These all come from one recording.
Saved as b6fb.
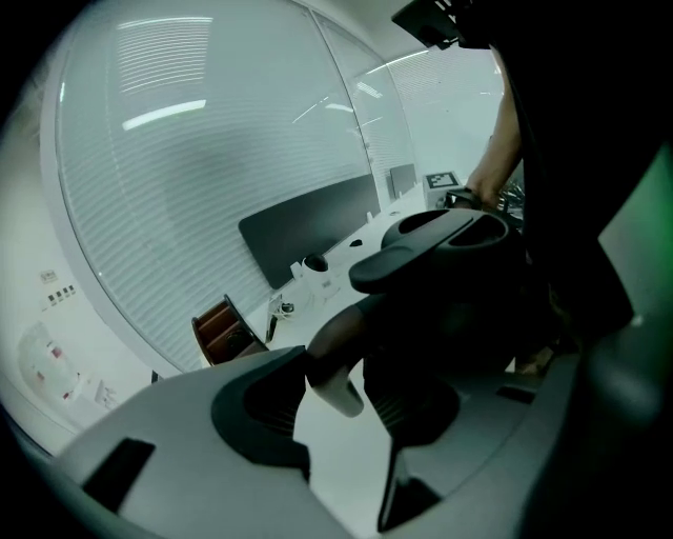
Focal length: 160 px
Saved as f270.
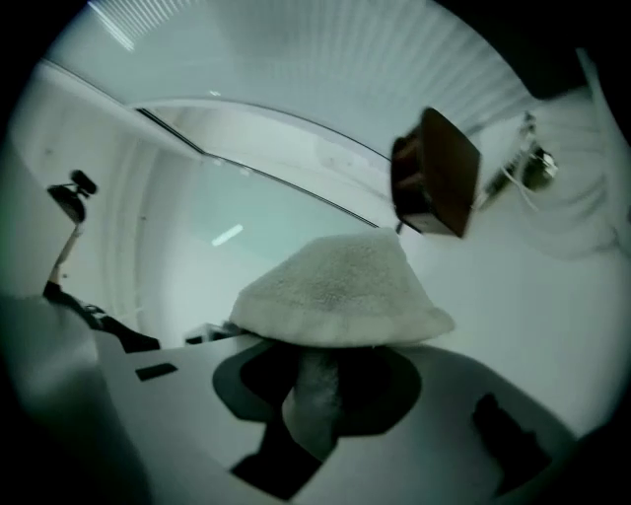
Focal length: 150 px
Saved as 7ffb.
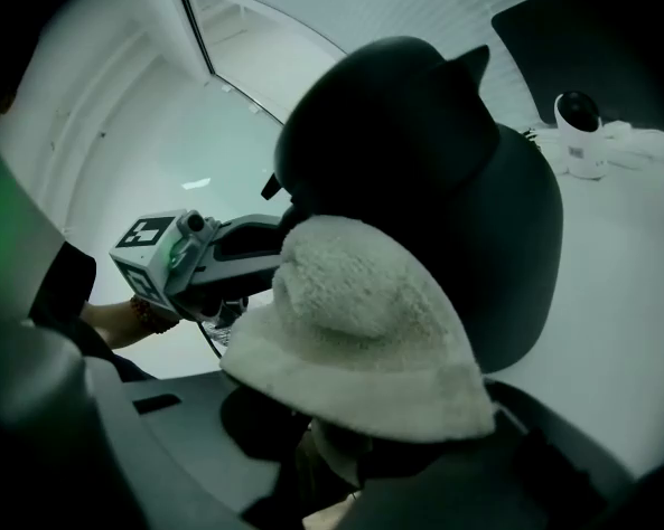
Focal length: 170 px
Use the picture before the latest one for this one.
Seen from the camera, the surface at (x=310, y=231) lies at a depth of 129.2 centimetres.
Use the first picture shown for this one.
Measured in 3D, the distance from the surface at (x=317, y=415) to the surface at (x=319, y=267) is 30.2 centimetres.
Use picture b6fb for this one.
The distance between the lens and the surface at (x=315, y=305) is 39.9 centimetres.
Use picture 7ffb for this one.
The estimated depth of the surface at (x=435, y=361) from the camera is 5.8 centimetres.
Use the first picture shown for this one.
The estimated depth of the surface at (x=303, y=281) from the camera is 51.1 centimetres.
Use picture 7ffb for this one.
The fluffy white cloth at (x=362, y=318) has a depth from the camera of 6.9 centimetres.
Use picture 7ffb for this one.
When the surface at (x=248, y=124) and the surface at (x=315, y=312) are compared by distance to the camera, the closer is the surface at (x=315, y=312).
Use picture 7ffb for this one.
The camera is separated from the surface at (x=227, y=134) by 98.6 centimetres.
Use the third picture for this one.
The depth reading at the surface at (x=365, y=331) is 7.1 centimetres.
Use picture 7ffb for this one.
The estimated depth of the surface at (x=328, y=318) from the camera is 7.3 centimetres.
